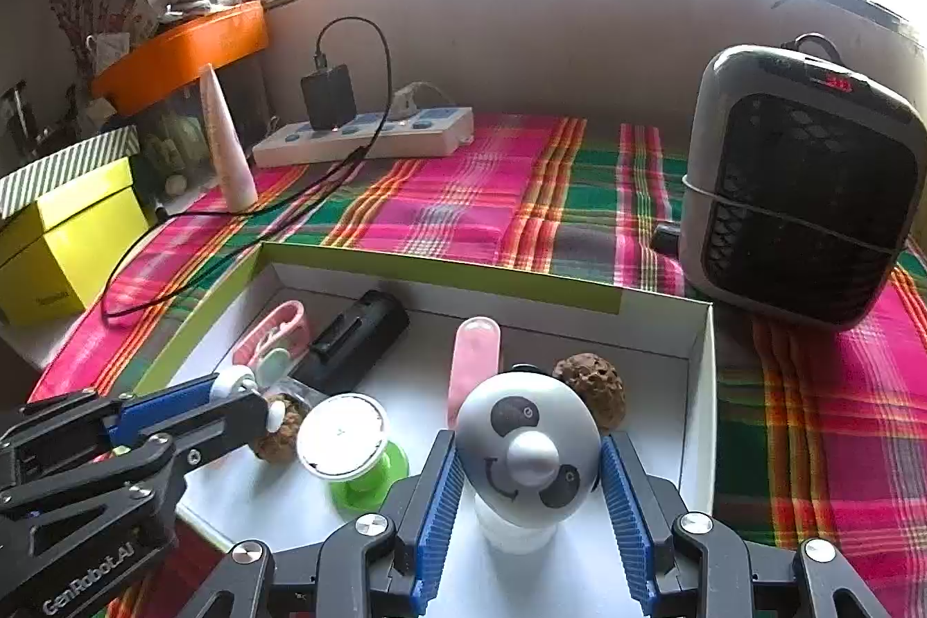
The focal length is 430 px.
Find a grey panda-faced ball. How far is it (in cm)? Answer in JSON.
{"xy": [525, 435], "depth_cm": 10.6}
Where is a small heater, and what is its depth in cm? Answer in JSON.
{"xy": [806, 172], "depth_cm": 14.1}
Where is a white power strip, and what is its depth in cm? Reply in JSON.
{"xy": [436, 131], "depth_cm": 33.9}
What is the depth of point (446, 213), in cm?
27.0
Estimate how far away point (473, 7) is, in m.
0.389
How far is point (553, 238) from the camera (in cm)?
24.7
